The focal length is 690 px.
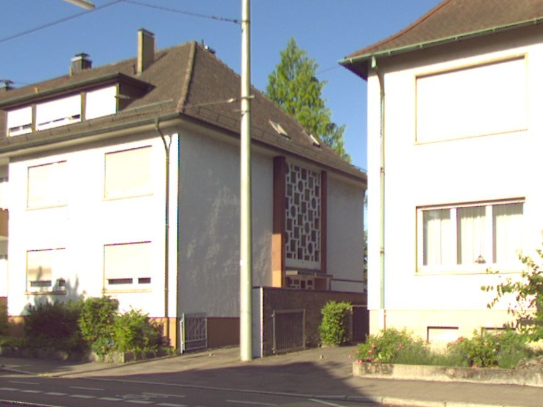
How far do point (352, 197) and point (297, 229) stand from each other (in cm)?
539

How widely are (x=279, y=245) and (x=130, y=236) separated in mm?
5643

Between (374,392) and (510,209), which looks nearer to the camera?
(374,392)

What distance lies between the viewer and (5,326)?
2335cm

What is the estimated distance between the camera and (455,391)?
12880 millimetres

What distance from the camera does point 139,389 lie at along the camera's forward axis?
14892 mm

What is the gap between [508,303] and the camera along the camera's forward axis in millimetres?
15126

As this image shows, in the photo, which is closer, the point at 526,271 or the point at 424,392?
the point at 424,392

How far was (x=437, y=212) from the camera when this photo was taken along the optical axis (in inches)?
650

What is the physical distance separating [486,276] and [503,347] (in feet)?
5.34

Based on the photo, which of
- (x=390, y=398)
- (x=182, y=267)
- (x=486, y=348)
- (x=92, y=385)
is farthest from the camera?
(x=182, y=267)

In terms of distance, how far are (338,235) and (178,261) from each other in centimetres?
1026

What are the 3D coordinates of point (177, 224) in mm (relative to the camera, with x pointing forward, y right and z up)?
(21059, -2837, -627)

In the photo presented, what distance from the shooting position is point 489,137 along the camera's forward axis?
1590 centimetres

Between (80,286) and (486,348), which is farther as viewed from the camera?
(80,286)

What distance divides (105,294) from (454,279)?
1182 cm

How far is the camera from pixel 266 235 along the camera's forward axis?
81.9 feet

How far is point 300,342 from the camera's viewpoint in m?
20.3

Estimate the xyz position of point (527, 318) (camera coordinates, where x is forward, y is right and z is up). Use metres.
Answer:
(14.86, 5.59, -2.44)

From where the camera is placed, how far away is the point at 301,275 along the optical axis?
26273mm

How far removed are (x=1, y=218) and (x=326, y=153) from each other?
13765mm

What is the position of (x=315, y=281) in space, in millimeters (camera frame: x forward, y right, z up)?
(27258, 1789, -3037)

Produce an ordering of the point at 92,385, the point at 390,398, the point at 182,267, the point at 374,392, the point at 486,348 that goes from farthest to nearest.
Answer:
the point at 182,267, the point at 92,385, the point at 486,348, the point at 374,392, the point at 390,398
